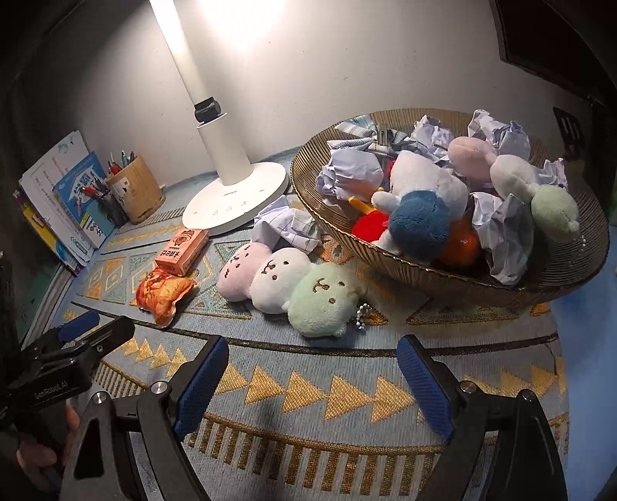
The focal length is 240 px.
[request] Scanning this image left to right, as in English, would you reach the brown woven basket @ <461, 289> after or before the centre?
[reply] after
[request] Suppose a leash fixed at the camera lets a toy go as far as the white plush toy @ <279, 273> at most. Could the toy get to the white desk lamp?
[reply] no
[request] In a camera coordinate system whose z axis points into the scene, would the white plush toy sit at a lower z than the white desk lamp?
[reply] yes
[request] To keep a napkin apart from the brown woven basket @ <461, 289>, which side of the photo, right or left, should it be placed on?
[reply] left
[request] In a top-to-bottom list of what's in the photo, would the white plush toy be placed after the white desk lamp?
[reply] yes
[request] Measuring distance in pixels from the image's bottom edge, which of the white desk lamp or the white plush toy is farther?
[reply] the white desk lamp
